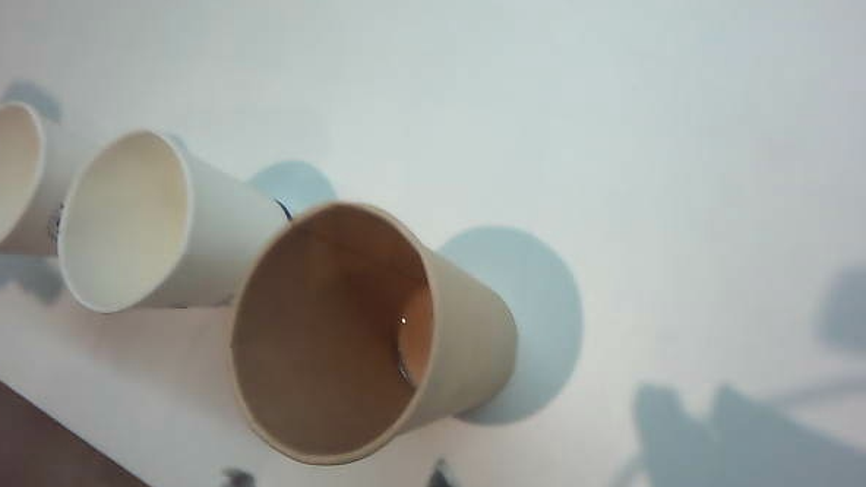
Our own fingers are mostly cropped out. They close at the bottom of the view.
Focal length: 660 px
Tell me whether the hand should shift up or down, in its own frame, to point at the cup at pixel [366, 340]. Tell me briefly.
Shift down.
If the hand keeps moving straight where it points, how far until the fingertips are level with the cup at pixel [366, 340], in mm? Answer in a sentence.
The along-axis distance from the fingertips to the cup at pixel [366, 340] works out to 137mm.
